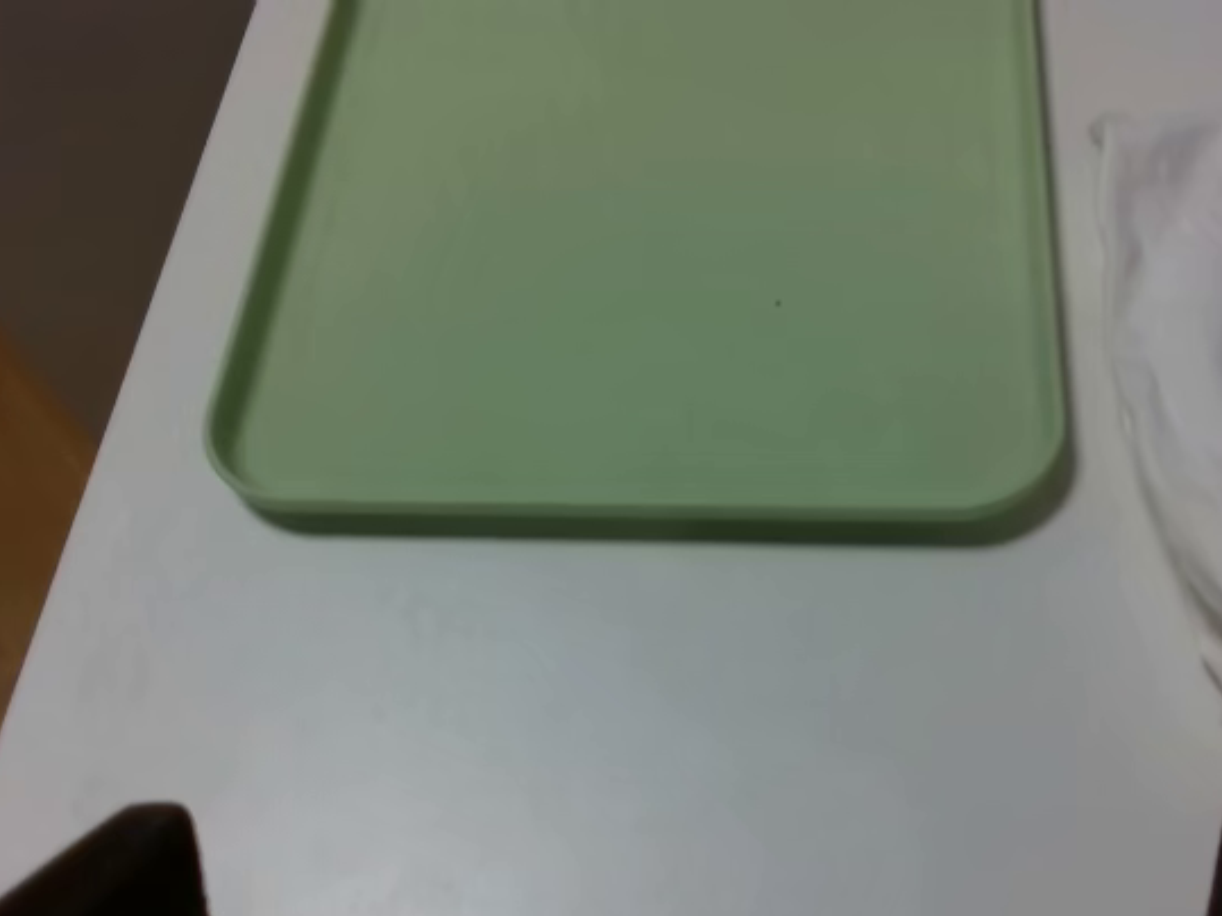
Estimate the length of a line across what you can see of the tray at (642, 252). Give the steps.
Real span ~ 25.4 cm
Opposite edges: (257, 270), (1055, 270)
Span in pixels = 1055 - 257 = 798 px
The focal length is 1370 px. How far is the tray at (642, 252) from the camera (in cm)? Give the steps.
Distance = focal length * real span / span in pixels = 1370 * 25.4 / 798 = 43.6 cm
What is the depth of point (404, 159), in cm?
48.0
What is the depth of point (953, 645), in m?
0.366
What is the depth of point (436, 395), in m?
0.427
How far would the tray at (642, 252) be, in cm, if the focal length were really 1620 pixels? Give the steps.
Distance = focal length * real span / span in pixels = 1620 * 25.4 / 798 = 51.6 cm
